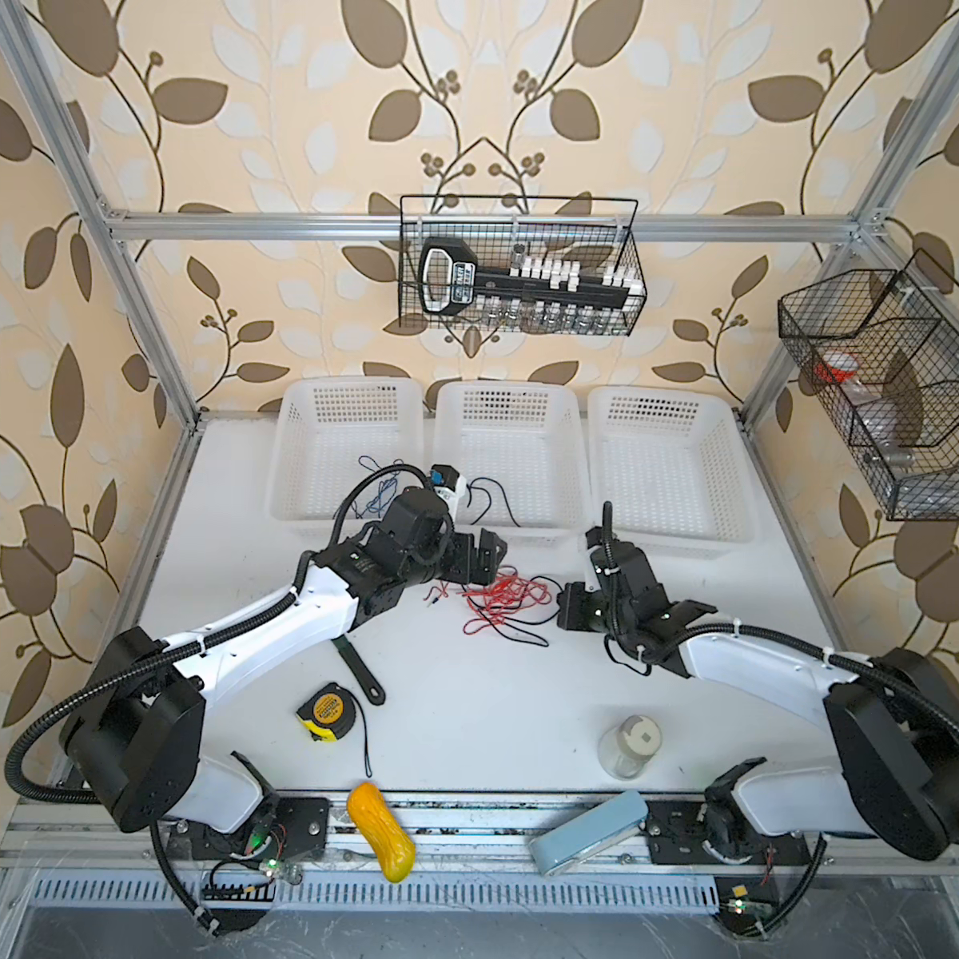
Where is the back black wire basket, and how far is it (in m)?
(467, 262), 0.832 m
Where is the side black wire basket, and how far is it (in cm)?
(948, 420), 73.6 cm
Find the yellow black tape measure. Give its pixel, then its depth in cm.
(332, 711), 81.9 cm
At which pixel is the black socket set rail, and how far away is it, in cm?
(452, 279), 85.4 cm
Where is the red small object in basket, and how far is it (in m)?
(841, 376), 0.827 m
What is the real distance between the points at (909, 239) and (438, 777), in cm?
102.0
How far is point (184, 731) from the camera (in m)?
0.421
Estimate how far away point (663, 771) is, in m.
0.798
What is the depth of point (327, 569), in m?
0.588
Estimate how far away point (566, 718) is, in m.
0.844
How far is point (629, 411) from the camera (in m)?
1.148
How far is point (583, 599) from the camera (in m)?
0.812
